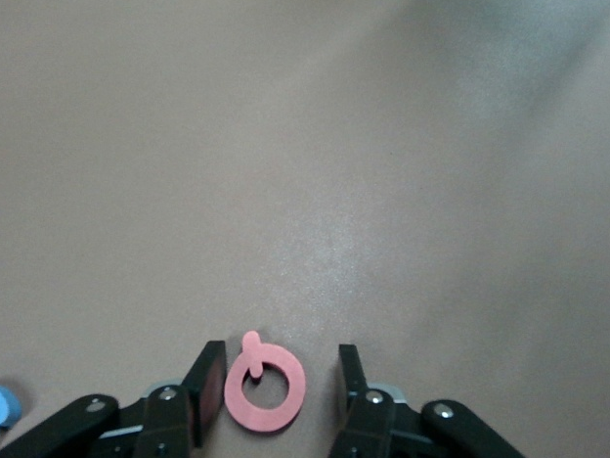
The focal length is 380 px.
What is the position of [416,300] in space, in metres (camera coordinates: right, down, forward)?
(0.052, 0.033, 0.176)

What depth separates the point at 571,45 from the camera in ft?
0.87

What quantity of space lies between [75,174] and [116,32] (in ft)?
0.38

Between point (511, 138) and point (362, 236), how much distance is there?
116mm

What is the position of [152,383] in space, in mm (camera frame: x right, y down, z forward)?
(-62, 63, 154)

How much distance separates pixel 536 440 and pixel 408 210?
11.3 centimetres

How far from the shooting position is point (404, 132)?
8.76 inches

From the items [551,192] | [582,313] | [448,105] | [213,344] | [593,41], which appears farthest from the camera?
[593,41]

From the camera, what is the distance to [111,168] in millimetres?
202

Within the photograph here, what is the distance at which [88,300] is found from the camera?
16.9 cm

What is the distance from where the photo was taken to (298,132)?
0.22 m

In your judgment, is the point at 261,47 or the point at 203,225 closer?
the point at 203,225

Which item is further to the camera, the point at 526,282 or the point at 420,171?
the point at 420,171

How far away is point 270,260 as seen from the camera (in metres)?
0.18

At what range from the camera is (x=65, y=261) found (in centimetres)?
17.6

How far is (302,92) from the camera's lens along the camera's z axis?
0.767 ft

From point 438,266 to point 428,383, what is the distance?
55mm

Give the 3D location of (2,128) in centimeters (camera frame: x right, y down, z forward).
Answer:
(-16.9, -5.6, 21.0)

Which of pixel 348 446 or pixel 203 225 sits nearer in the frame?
pixel 348 446

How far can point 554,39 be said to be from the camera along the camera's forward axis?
0.27 metres

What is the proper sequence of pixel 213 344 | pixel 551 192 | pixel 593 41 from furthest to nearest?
pixel 593 41 → pixel 551 192 → pixel 213 344

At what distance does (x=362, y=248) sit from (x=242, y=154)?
0.08 m

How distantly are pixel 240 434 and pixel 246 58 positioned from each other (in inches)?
8.46
